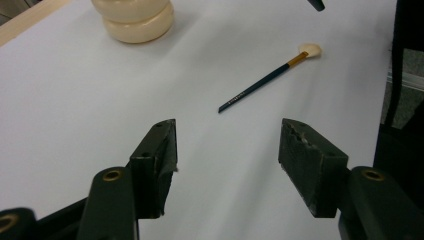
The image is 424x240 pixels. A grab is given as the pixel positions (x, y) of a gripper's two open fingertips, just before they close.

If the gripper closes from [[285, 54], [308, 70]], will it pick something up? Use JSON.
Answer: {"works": true}

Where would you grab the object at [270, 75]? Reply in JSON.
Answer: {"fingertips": [[275, 63], [293, 75]]}

